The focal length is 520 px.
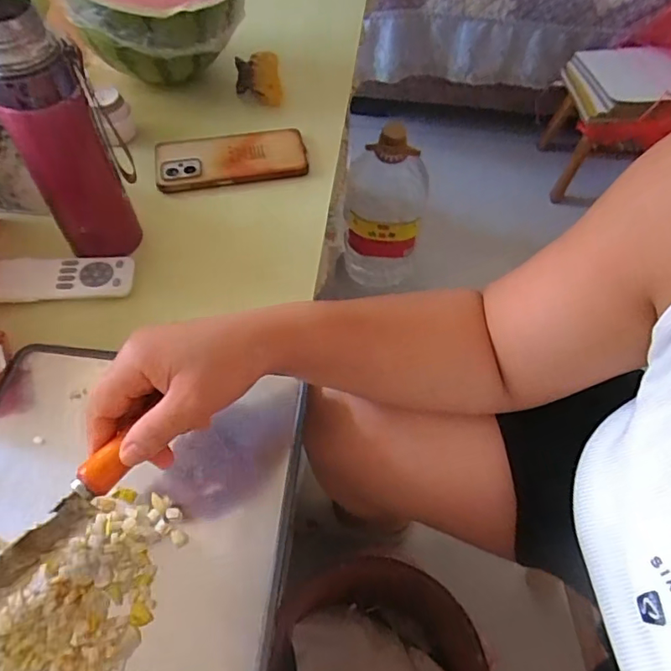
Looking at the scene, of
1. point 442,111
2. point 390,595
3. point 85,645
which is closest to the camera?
point 85,645

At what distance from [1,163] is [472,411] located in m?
0.481

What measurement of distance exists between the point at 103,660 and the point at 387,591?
1.167 ft

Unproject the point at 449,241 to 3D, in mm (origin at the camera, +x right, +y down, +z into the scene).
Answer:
(309, -254, 1425)

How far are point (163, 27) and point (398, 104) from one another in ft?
2.942

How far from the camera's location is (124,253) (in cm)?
50.3

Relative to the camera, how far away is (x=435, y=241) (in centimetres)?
142.6

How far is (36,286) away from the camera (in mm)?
465

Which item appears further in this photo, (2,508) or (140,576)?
(2,508)

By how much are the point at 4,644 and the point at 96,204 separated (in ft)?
1.093

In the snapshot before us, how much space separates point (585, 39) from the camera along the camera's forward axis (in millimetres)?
1167

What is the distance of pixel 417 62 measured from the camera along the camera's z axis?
1.242 meters

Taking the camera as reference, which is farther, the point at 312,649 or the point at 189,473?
the point at 312,649

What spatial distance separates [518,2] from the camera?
3.718 feet

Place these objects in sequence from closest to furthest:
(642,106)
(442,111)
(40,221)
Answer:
(40,221) < (642,106) < (442,111)

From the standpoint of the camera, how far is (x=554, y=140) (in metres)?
1.331

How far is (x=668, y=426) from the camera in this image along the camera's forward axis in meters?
0.283

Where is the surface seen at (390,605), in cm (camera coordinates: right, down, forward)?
(6.3, 30.8, 59.7)

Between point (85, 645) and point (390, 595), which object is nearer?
point (85, 645)

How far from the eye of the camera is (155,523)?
0.355m

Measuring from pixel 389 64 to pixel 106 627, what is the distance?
4.076 ft

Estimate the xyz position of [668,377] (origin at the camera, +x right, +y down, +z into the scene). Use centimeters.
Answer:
(18.0, 2.3, 28.3)

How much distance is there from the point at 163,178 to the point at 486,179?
1.037 meters
